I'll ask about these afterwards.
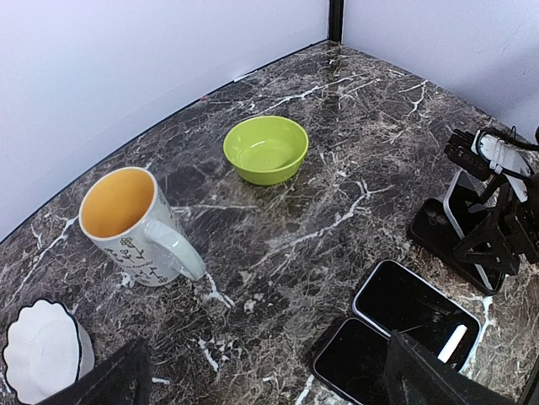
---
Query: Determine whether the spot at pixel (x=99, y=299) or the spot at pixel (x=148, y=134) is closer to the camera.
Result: the spot at pixel (x=99, y=299)
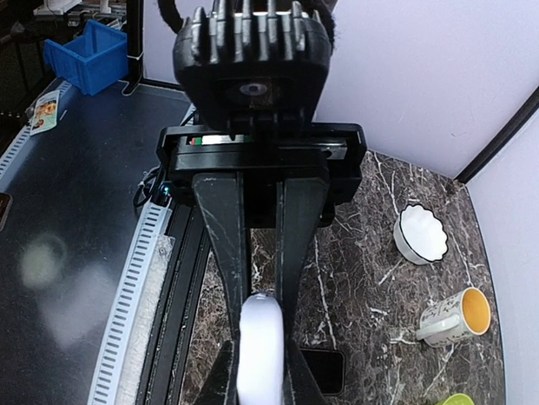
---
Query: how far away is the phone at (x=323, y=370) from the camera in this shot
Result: about 404 mm
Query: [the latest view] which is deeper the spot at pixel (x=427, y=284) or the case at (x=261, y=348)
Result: the spot at pixel (x=427, y=284)
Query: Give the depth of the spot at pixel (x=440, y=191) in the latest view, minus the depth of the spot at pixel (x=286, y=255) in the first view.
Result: 402 mm
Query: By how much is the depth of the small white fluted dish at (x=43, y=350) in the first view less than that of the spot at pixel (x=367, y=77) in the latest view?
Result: 369 mm
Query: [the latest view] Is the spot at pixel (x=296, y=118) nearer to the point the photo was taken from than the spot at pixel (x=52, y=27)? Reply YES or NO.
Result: YES
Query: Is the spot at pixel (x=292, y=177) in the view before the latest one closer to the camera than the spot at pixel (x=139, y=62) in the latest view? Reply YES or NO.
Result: YES
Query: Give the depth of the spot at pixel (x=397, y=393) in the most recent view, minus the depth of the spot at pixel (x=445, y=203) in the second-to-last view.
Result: 147 mm
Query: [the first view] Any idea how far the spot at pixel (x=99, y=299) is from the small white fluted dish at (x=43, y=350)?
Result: about 111 mm
